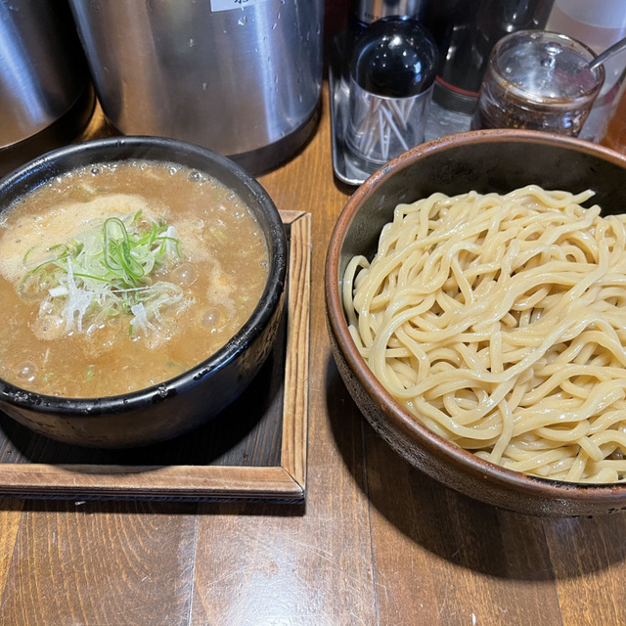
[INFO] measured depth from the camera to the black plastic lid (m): 0.483
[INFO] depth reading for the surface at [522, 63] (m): 0.488
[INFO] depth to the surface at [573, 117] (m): 0.473
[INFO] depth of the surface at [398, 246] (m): 0.416
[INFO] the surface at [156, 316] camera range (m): 0.394
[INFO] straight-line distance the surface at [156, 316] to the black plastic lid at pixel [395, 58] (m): 0.208
